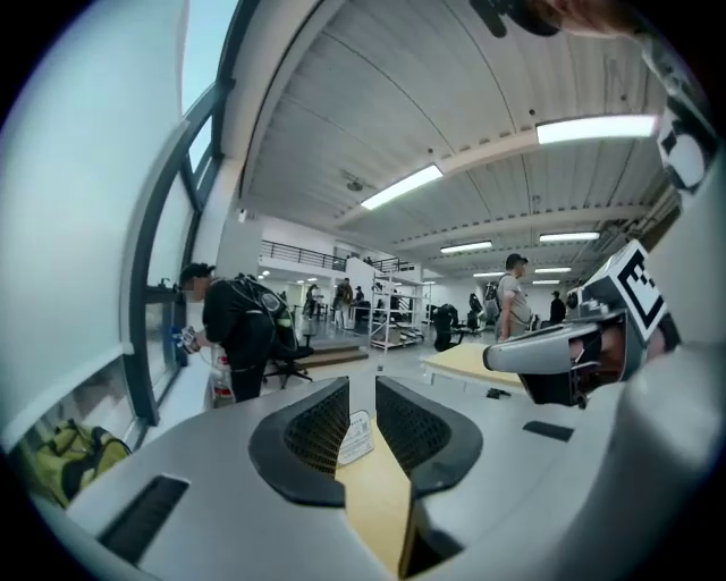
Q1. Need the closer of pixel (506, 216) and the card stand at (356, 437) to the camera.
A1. card stand at (356, 437)

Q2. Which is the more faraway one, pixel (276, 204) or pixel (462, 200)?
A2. pixel (276, 204)

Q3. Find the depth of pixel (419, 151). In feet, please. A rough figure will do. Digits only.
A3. 5

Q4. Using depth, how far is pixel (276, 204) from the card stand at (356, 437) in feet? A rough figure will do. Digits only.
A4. 12

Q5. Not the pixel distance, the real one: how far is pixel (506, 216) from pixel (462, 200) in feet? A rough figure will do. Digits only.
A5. 3

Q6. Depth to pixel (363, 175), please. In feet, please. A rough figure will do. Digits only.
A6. 7

